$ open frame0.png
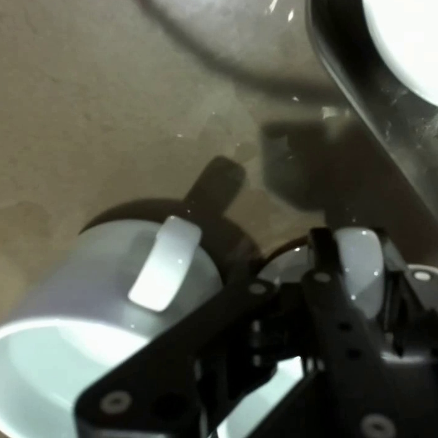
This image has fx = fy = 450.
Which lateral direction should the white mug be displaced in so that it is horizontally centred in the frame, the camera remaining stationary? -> right
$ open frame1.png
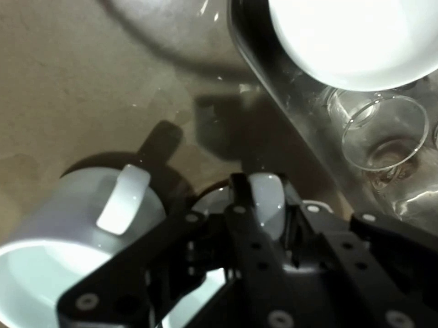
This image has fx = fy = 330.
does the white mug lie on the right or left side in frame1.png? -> left
